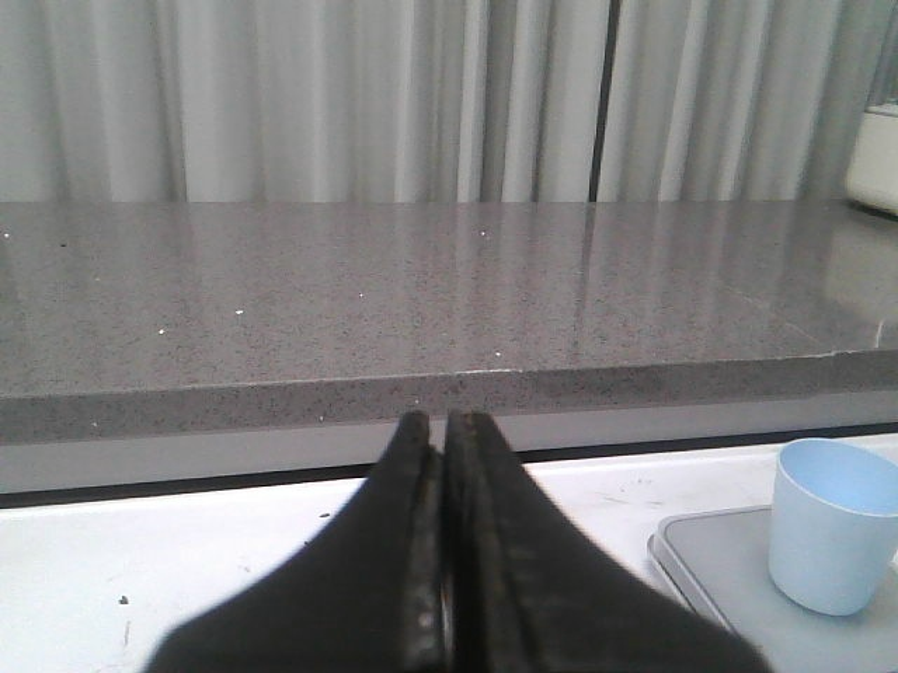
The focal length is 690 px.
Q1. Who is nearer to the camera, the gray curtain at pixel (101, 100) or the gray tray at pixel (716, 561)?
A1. Should be the gray tray.

